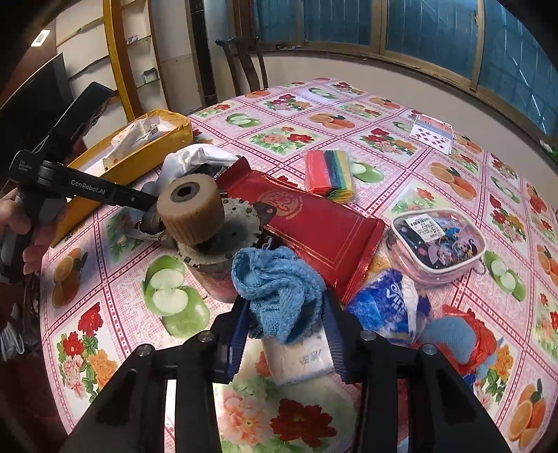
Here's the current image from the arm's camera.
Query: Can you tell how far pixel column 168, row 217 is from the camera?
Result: Approximately 8.9 cm
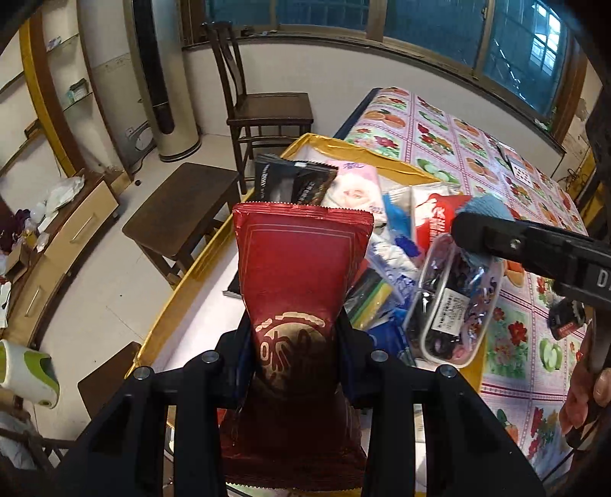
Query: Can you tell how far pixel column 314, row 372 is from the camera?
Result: Approximately 8.6 cm
